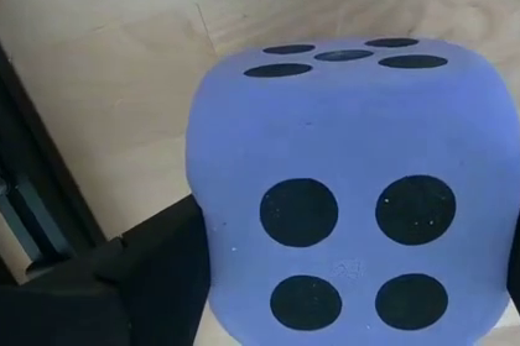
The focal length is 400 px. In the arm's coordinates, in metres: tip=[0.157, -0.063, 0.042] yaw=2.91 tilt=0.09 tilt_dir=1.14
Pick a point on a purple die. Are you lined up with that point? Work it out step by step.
Purple die: at (354, 198)
Where the gripper would land: (348, 197)
Error right in the picture ≈ 0.000 m
Error up in the picture ≈ 0.018 m
Picture right, in the arm's axes = (cos(yaw), sin(yaw)) = (cos(2.91), sin(2.91)) = (-0.973, 0.230)
Picture up, in the arm's axes = (-sin(yaw), cos(yaw)) = (-0.230, -0.973)
Move = error right × picture right + error up × picture up = 0.000 × (-0.973, 0.230) + 0.018 × (-0.230, -0.973) = (-0.004, -0.018) m
Goal = tip + move = (0.157, -0.063) + (-0.004, -0.018) = (0.153, -0.081) m
Distance to move = √((-0.004)² + (-0.018)²) = 0.018 m
Lined up (within 0.02 m)? 0.018 < 0.02, so yes
